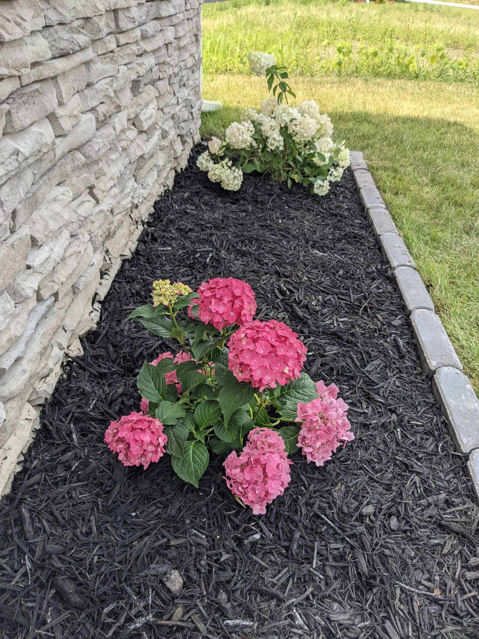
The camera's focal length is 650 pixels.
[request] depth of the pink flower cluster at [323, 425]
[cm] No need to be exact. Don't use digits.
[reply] one hundred twenty-three centimetres
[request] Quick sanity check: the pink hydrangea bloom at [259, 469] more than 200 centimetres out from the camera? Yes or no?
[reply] no
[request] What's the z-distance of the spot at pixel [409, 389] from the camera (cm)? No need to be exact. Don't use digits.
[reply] one hundred forty-eight centimetres
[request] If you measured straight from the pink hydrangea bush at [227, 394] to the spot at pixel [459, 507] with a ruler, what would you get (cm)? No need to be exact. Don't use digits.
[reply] fifty-one centimetres
